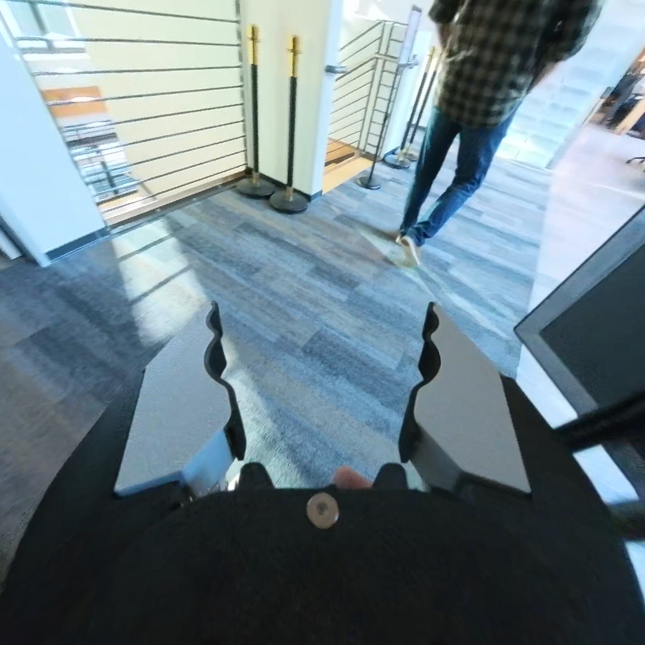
In this image, the depth of pixel (x=181, y=232) is roughly 1.9 metres.
The depth of pixel (x=287, y=53) is 1.8 metres.
Along the camera's viewing axis, pixel (x=542, y=138) is 3.7 metres out.
Out of pixel (x=213, y=485) and pixel (x=381, y=26), closest to the camera is pixel (x=213, y=485).
The vector from pixel (x=467, y=399) to pixel (x=287, y=53) has a length of 2.5 metres.
The actual distance between pixel (x=542, y=138) and pixel (x=213, y=485) is close to 5.4 metres.
The straight-line distance between pixel (x=593, y=388) and pixel (x=381, y=26) is 3.6 metres.
